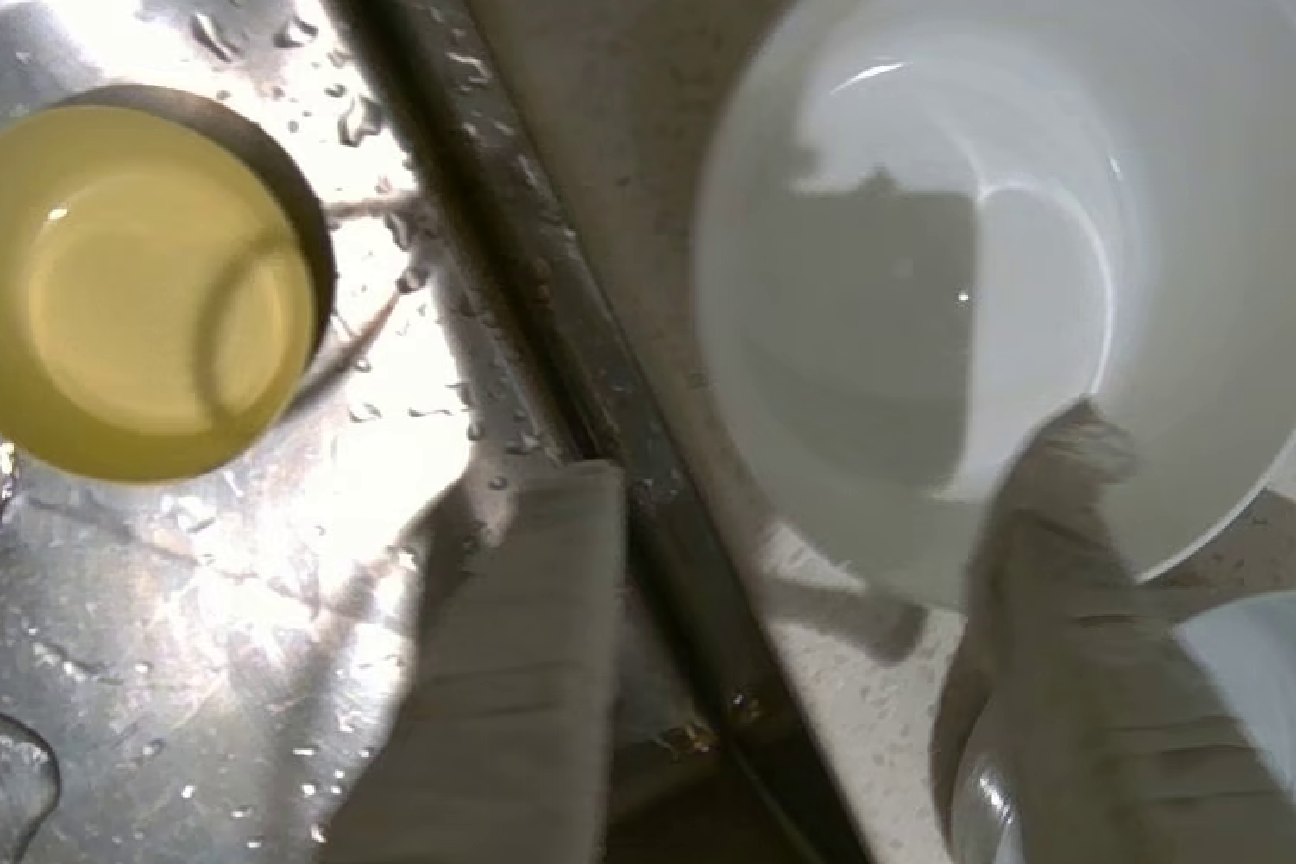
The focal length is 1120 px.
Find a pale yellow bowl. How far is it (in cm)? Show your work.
Location: (114, 287)
Opposite edges: (21, 448), (226, 107)
Size in the image = sqrt((226 - 21)^2 + (448 - 107)^2) = 398 px
Actual size: about 14.0 cm
Depth = focal length * actual size / size in the image = 1120 * 14.0 / 398 = 39.4 cm
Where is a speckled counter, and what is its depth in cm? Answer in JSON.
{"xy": [856, 676], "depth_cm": 26.0}
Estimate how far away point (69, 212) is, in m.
0.388
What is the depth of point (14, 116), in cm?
38.3
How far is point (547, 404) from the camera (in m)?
0.438
